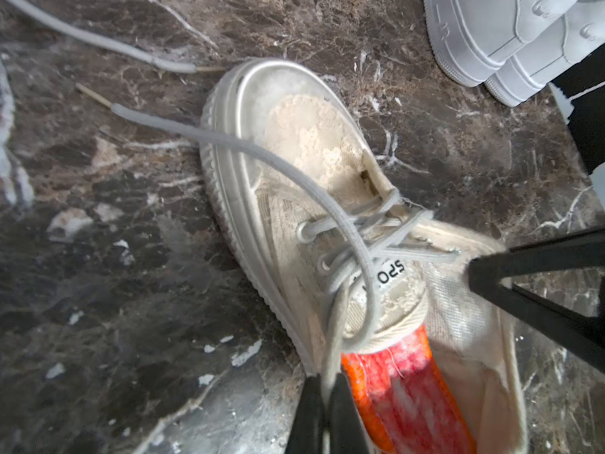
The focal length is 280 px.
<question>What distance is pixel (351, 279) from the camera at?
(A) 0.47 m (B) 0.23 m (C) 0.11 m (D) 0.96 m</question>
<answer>(C) 0.11 m</answer>
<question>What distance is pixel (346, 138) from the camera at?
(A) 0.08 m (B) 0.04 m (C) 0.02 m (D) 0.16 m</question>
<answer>(D) 0.16 m</answer>
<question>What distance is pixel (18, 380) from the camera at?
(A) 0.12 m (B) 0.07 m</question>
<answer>(A) 0.12 m</answer>
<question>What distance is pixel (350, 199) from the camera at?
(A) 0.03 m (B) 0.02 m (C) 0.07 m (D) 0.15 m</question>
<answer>(D) 0.15 m</answer>
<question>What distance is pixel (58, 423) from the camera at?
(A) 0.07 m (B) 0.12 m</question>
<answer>(B) 0.12 m</answer>
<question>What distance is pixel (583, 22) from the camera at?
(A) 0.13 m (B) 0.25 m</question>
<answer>(B) 0.25 m</answer>
